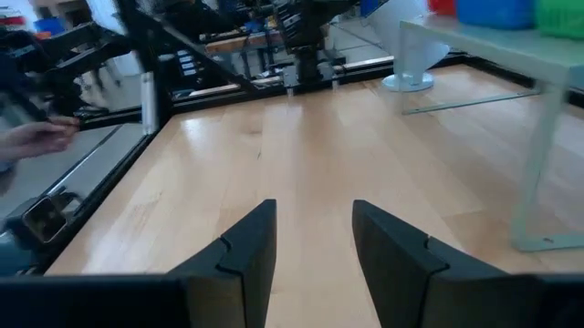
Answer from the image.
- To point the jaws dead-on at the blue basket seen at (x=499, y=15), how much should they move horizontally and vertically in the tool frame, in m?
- It's 0.183 metres right and 0.089 metres up.
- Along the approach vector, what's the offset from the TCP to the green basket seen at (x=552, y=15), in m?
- 0.149 metres.
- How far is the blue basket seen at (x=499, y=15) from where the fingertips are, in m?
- Distance is 0.291 metres.
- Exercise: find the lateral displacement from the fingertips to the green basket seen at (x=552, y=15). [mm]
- I'd say 184 millimetres right.
